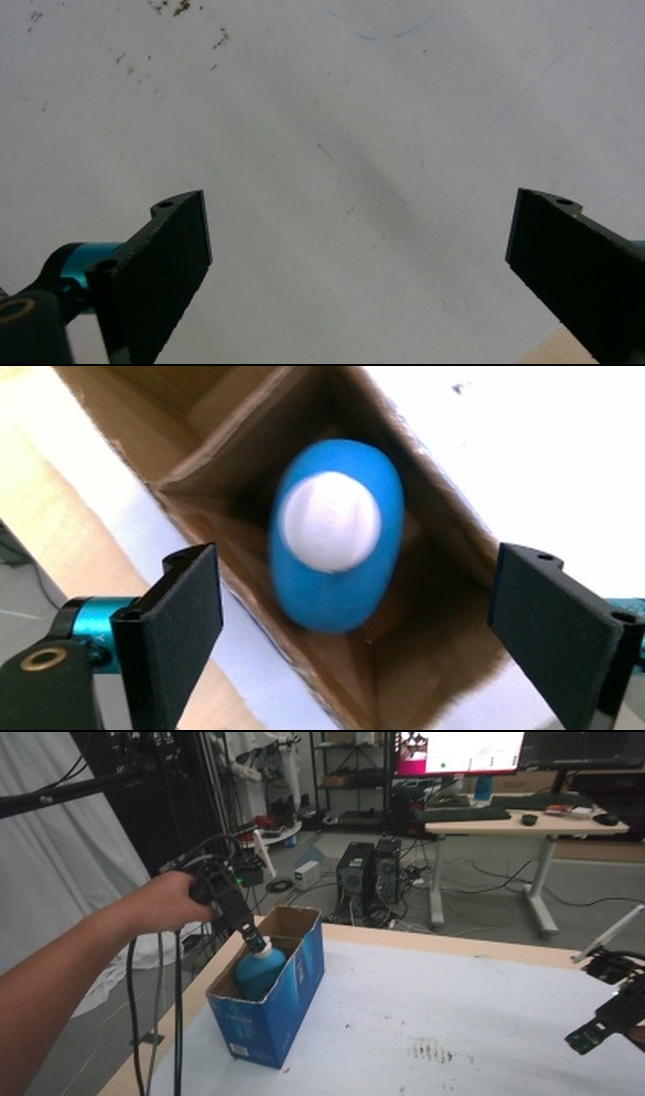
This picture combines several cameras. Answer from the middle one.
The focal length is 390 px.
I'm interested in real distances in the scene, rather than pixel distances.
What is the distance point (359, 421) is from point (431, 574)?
0.15m

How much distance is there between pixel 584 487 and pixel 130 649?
340mm

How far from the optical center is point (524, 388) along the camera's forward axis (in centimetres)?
30.2

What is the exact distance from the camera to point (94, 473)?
0.35m

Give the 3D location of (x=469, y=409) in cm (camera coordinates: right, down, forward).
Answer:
(11.5, -10.8, 30.8)

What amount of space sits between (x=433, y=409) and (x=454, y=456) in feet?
0.13

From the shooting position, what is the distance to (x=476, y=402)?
0.31 meters

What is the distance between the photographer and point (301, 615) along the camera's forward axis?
0.603ft

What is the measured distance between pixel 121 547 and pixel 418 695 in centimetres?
28.7

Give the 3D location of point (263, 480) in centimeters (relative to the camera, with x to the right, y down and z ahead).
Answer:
(-4.1, -4.8, 27.9)

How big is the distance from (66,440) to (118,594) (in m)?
0.14

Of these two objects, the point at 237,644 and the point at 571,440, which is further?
the point at 237,644

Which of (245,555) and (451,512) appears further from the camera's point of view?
(245,555)

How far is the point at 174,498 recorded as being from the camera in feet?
0.57

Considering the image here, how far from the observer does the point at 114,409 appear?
0.626ft

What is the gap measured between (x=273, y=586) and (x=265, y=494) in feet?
0.42

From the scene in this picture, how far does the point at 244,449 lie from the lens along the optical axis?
193mm

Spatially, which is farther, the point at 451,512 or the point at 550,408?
the point at 550,408

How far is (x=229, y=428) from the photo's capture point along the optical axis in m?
0.16

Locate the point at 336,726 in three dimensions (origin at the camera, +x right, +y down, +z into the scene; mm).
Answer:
(12, 160, 344)

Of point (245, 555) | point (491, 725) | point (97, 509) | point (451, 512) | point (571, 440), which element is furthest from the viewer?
point (97, 509)

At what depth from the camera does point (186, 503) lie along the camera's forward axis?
183 millimetres

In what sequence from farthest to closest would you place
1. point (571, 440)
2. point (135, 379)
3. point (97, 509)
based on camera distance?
point (97, 509) > point (571, 440) > point (135, 379)
